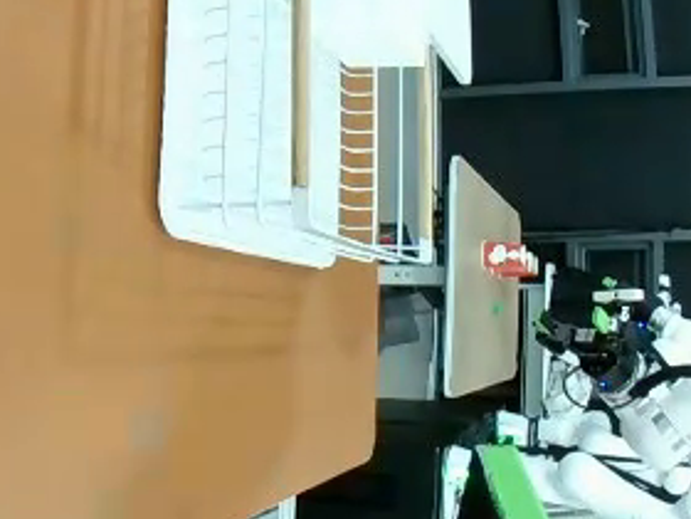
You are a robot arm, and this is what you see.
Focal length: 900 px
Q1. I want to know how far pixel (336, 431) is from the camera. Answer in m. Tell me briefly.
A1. Estimated at 1.17 m.

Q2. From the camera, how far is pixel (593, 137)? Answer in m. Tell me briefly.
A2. About 5.17 m.

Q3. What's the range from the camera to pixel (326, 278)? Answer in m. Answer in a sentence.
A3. It's about 1.12 m away.

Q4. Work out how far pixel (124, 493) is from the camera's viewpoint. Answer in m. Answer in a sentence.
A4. The depth is 0.67 m.

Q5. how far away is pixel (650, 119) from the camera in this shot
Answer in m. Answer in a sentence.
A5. Its depth is about 5.04 m.

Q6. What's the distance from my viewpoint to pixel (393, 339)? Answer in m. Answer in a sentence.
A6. It's roughly 2.80 m from the lens.

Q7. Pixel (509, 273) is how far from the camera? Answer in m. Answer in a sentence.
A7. I'd say 2.59 m.

